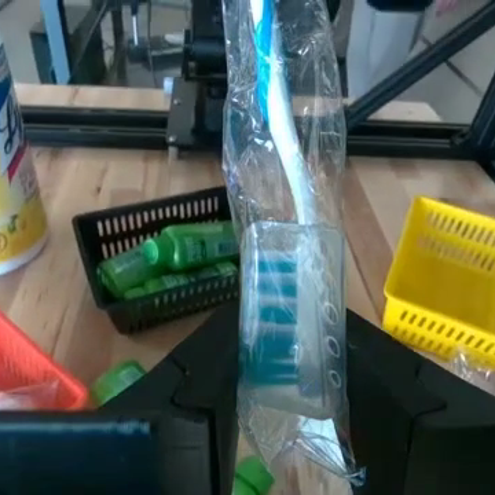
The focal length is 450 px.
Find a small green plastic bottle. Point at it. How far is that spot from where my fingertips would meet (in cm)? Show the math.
Where the fingertips would meet: at (282, 329), depth ≈ 11.0 cm
Small green plastic bottle: at (197, 245), depth ≈ 38.5 cm
Forward = object depth - fingertip depth = 38.5 - 11.0 = 27.5 cm
Right of the fingertips ≈ -4.8 cm
Down from the fingertips ≈ -2.4 cm
Straight-line distance = sqrt(forward^2 + right^2 + down^2) = sqrt(27.5^2 + (-4.8)^2 + (-2.4)^2) = 28.0 cm
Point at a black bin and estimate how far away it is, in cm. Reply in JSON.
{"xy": [114, 228], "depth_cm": 40.4}
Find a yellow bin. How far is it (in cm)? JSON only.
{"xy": [462, 288], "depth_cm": 43.3}
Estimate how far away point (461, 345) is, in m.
0.34
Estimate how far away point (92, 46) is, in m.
2.08
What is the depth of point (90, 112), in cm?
60.7
